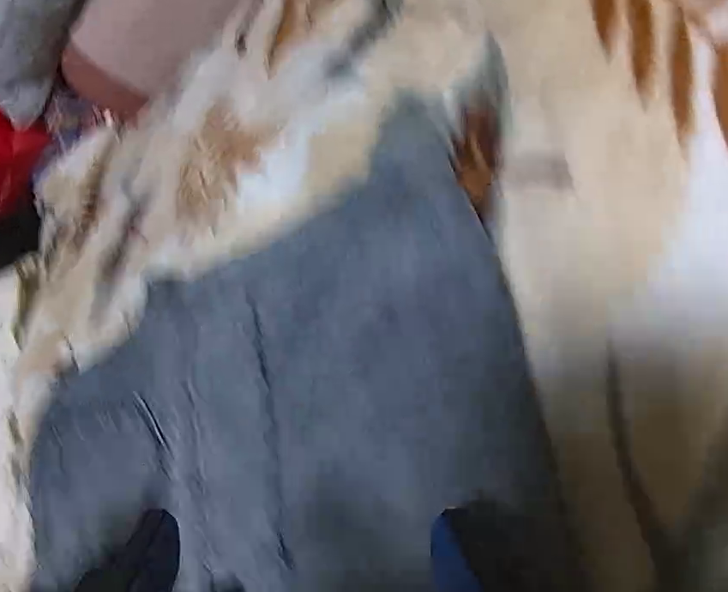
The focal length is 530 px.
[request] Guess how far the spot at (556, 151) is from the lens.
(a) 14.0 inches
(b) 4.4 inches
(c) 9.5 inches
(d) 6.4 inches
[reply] d
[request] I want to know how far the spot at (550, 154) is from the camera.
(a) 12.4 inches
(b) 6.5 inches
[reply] b
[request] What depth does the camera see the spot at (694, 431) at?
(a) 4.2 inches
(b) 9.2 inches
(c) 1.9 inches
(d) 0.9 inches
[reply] a
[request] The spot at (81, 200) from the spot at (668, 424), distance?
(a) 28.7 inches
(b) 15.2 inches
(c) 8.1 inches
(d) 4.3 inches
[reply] a
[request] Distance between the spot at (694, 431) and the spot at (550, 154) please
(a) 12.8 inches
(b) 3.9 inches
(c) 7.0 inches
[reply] b
